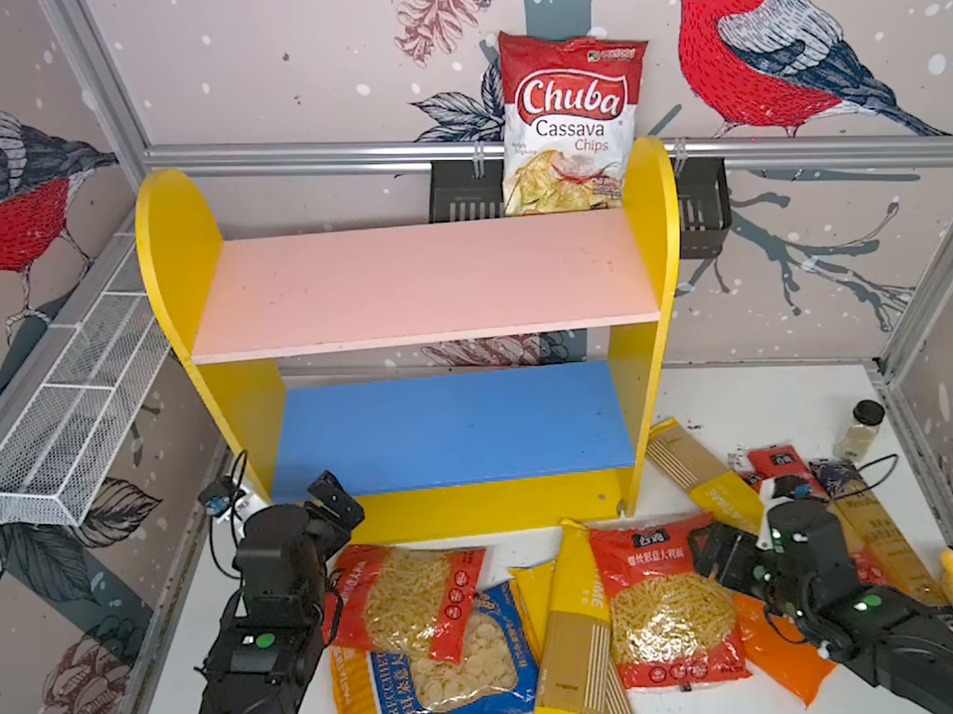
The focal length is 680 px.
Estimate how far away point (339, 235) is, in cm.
84.0
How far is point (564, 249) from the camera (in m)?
0.80
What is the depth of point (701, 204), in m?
0.96
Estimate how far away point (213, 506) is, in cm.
68.2
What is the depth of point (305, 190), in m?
1.02
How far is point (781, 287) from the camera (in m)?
1.17
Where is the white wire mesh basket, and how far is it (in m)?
(45, 464), 0.712 m
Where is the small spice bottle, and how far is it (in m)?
(858, 435), 1.049 m
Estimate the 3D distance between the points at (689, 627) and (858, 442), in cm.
43.8
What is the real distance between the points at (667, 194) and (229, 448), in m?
0.57
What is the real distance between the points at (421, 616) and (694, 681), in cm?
35.4
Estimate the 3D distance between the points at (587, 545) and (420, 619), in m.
0.25
